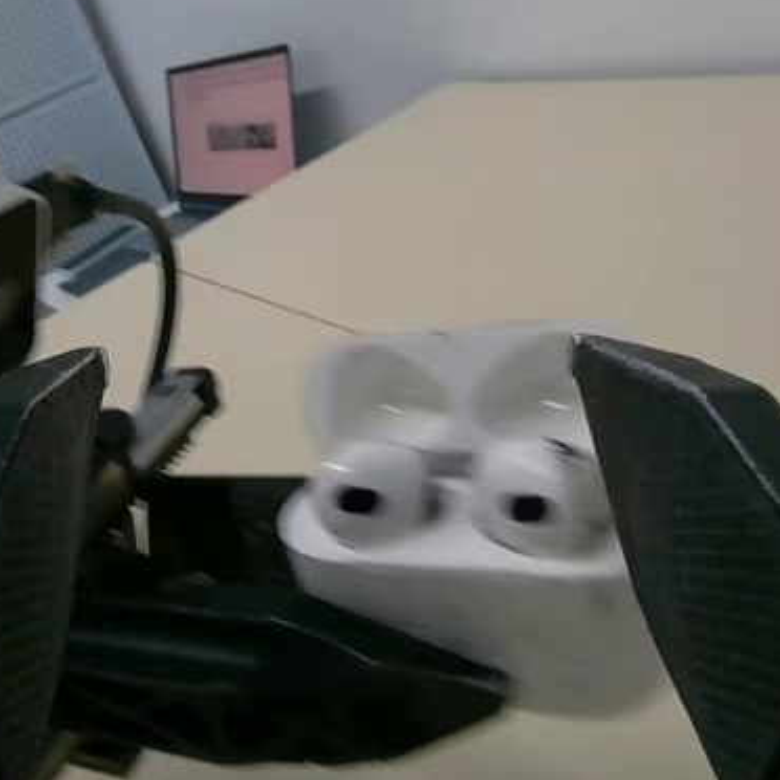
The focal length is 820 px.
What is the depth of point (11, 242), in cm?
14.1
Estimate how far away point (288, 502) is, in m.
0.14
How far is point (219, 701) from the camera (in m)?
0.11
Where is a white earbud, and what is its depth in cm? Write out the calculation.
Location: (544, 506)
Edge pixels: (540, 439), (540, 554)
Apparent size = 554 − 439 = 115 px
Real size ≈ 1.4 cm
Distance = focal length × real size / apparent size = 820 × 1.4 / 115 = 10.0 cm
